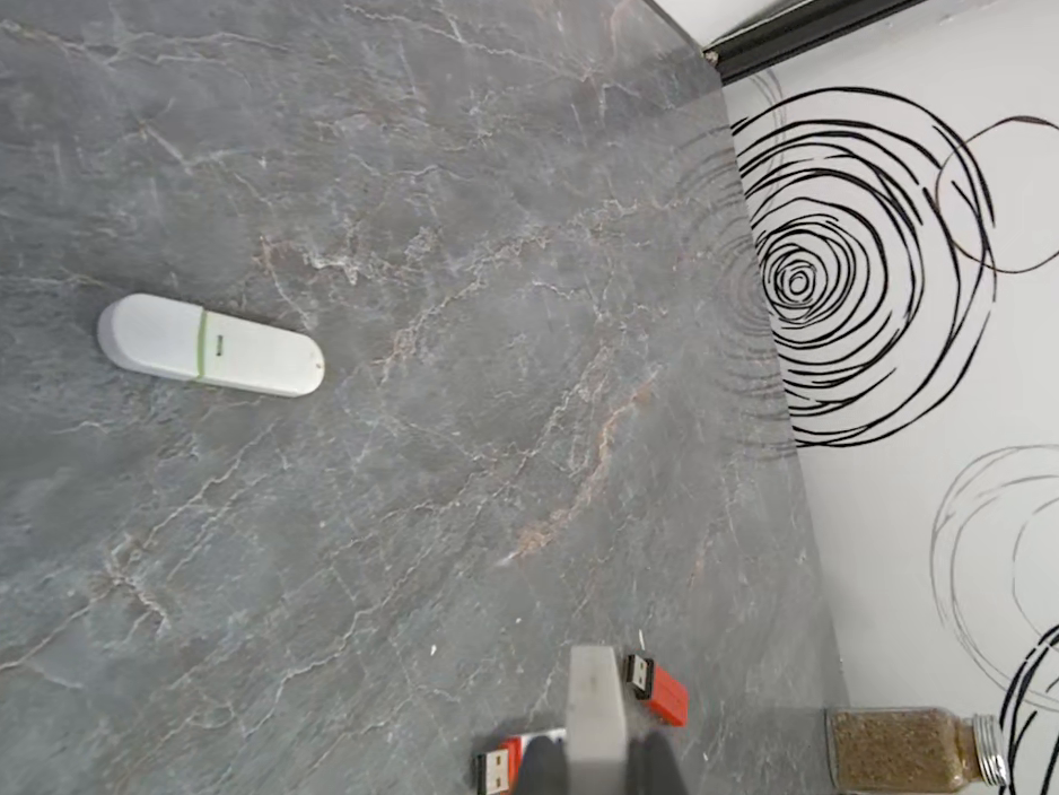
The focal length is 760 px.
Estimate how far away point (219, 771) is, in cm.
17.9
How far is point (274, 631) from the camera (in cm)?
19.8
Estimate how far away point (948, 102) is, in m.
0.67
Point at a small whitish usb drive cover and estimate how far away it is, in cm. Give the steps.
Location: (159, 337)
Edge pixels: (98, 322), (323, 375)
Apparent size = sqrt((323 - 98)^2 + (375 - 322)^2) = 231 px
Physical size ≈ 5.9 cm
Depth = focal length * physical size / apparent size = 760 * 5.9 / 231 = 19.4 cm
